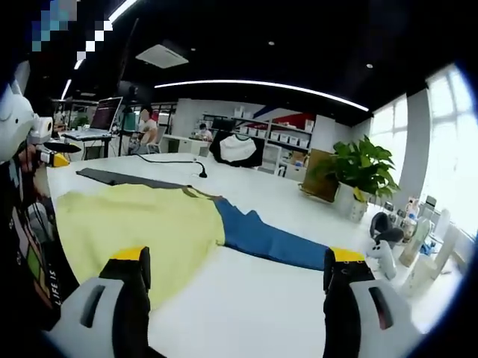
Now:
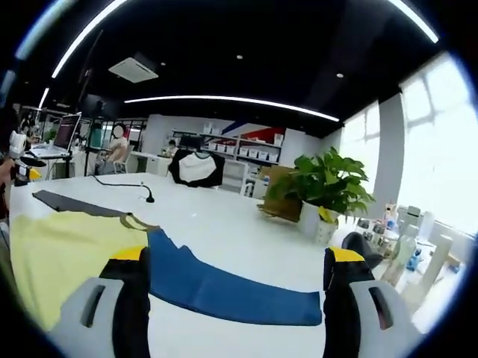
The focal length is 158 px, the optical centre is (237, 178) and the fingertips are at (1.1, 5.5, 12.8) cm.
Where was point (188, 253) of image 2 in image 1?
[256, 217]
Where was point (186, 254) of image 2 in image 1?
[255, 218]
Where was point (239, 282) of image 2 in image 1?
[303, 242]
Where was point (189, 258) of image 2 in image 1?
[258, 220]
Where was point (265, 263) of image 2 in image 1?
[314, 229]
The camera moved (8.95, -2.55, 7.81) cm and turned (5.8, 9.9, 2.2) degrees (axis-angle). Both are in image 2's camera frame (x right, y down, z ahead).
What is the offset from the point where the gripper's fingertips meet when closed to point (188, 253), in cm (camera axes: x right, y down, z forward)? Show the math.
Same point in image 1: (256, 217)
Lens distortion: too large to triangulate
Estimated depth ~ 29.6 cm
Right of the camera ~ -10.4 cm
Down from the camera ~ 16.1 cm
From the fingertips = (right, down, depth) - fingertips = (-10.4, 16.1, 29.6) - (1.1, 5.5, 12.8) = (-11.5, 10.6, 16.8) cm
Is that point where the fingertips would close? no
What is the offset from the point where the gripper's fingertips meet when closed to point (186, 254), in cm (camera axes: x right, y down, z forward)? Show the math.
Same point in image 1: (255, 218)
Lens distortion: too large to triangulate
Estimated depth ~ 29.3 cm
Right of the camera ~ -10.8 cm
Down from the camera ~ 16.2 cm
From the fingertips = (right, down, depth) - fingertips = (-10.8, 16.2, 29.3) - (1.1, 5.5, 12.8) = (-11.9, 10.7, 16.5) cm
Is that point where the fingertips would close? no
